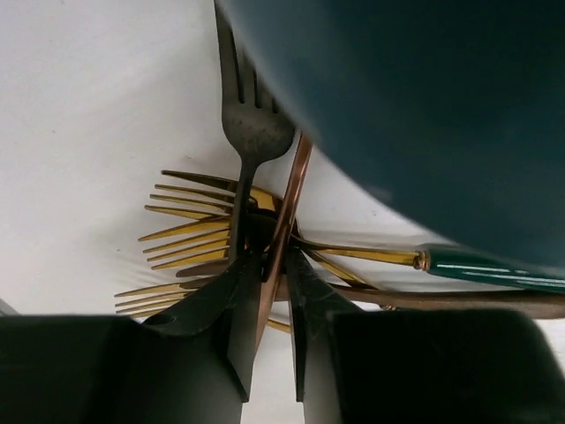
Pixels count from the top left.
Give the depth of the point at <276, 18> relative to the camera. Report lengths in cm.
9.1 centimetres.
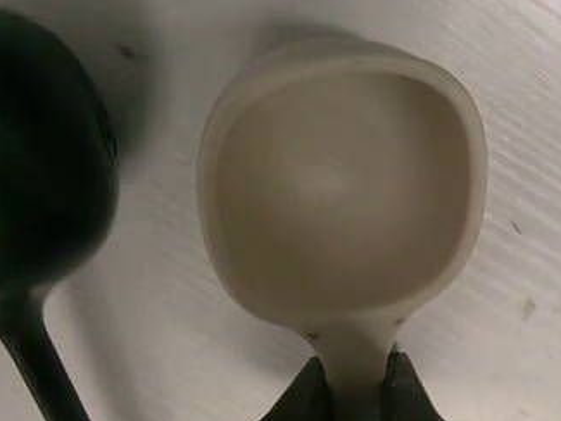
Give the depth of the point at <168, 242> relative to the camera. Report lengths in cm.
14.4 centimetres.
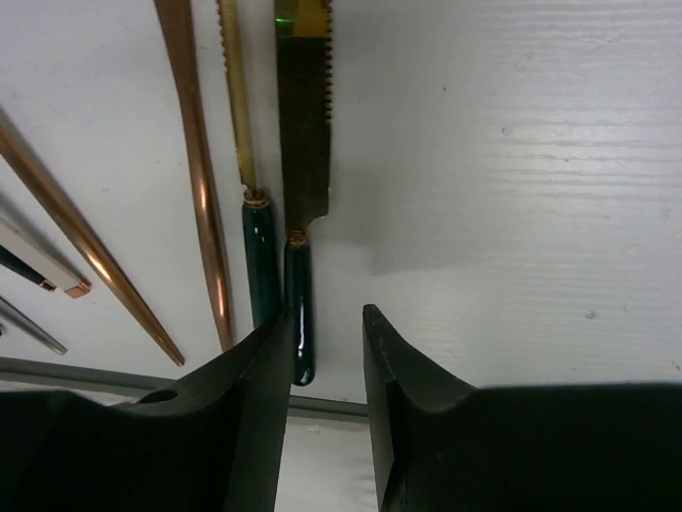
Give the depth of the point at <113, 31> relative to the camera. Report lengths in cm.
12.5 centimetres.
